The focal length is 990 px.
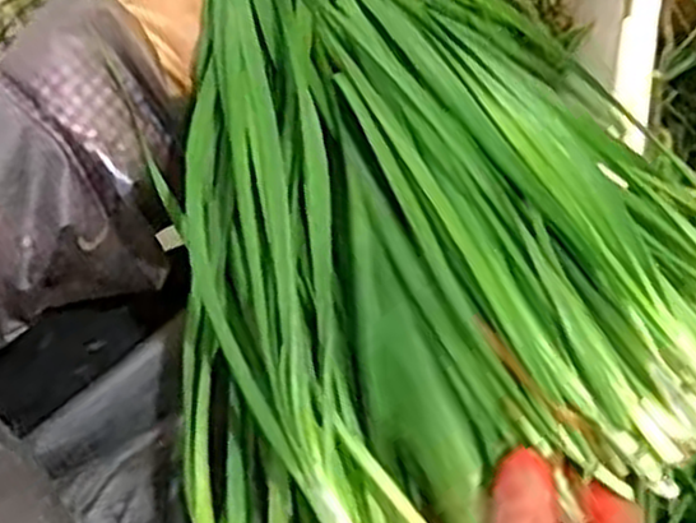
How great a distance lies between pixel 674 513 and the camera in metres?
0.641

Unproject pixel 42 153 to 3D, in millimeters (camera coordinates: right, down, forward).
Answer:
(-130, -46, 416)

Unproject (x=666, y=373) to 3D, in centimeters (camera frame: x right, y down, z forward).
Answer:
(12.0, 4.1, 38.4)

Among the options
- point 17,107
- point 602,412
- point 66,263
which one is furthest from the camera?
point 66,263

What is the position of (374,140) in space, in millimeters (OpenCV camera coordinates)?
(11, -49, 400)

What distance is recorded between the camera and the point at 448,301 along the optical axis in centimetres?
38.6

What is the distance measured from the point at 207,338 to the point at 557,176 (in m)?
0.156

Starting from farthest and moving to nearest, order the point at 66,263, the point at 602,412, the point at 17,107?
the point at 66,263, the point at 17,107, the point at 602,412

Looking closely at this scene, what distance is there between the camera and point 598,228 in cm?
37.3

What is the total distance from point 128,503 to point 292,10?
22.6 centimetres

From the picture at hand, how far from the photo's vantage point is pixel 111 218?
0.440m

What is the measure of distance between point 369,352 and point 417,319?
0.075ft

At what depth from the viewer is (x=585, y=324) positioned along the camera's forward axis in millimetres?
376

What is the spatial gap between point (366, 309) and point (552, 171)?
0.296ft

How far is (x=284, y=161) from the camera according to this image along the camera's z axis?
398 mm

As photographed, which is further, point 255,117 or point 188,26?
point 188,26

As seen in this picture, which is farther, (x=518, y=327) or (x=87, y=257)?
(x=87, y=257)

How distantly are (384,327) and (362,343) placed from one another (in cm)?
1.1

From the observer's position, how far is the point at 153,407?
1.497 ft

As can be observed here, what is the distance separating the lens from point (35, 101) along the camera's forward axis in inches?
16.40

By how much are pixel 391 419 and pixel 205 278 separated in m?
0.095

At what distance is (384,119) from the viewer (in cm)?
40.2

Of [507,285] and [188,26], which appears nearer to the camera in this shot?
[507,285]
